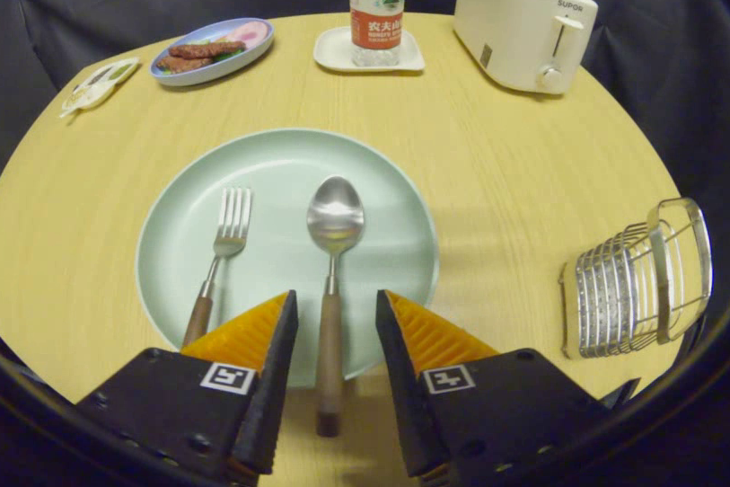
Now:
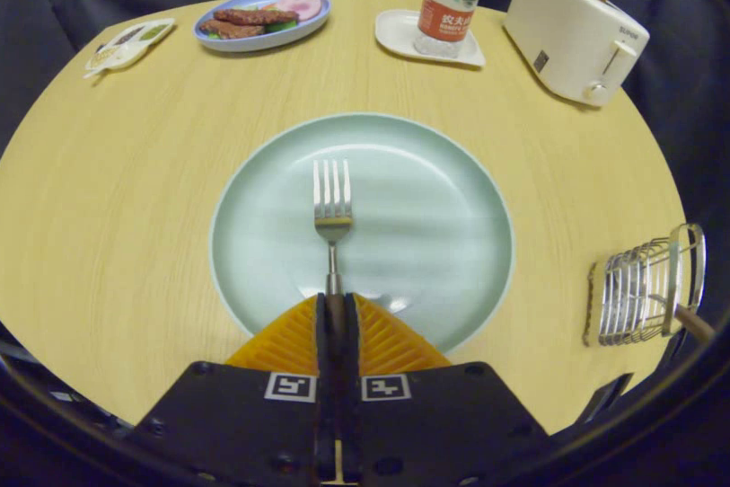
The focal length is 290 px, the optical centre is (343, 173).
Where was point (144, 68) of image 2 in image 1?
[110, 106]
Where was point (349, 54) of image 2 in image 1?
[288, 76]
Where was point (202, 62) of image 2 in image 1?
[158, 97]
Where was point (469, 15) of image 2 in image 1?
[396, 19]
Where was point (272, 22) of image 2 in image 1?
[217, 54]
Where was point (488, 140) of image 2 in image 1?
[423, 144]
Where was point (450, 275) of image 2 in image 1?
[372, 289]
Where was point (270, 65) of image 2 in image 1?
[215, 94]
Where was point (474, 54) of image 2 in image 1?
[414, 59]
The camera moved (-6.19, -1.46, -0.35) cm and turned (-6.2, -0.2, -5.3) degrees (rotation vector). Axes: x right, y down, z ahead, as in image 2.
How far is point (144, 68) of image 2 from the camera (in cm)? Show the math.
Same point in image 1: (110, 106)
Lens distortion: too large to triangulate
Depth ~ 33.1 cm
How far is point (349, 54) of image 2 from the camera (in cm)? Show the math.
Same point in image 1: (288, 76)
Lens distortion: too large to triangulate
Depth ~ 32.9 cm
